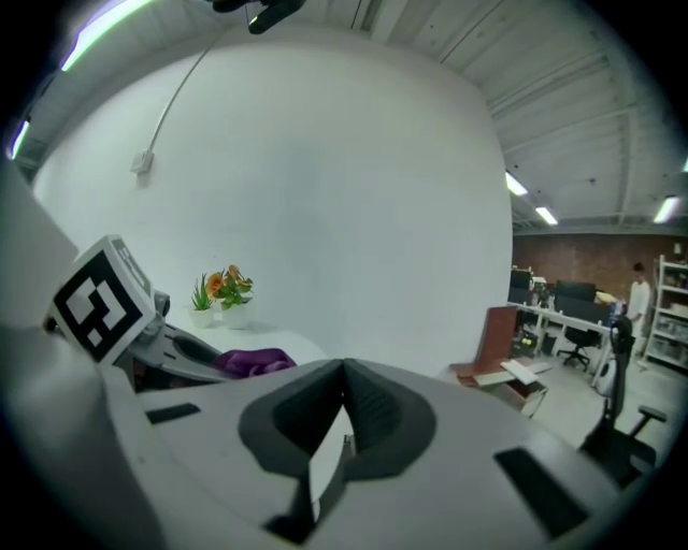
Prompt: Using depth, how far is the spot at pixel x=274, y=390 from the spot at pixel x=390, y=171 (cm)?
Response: 70.4

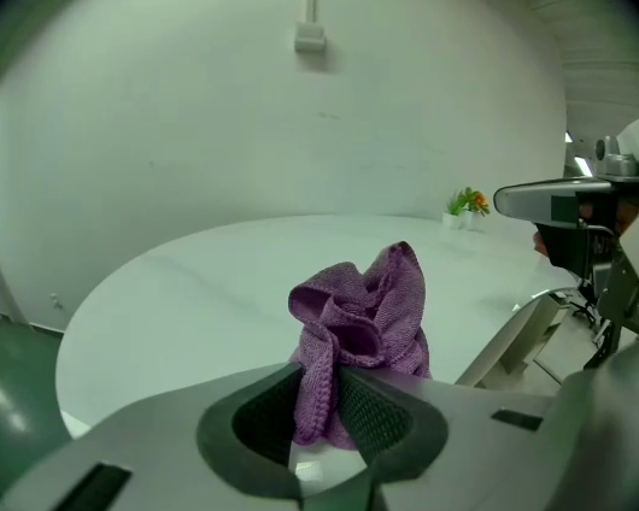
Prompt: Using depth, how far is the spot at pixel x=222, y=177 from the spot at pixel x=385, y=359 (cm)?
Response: 63.8

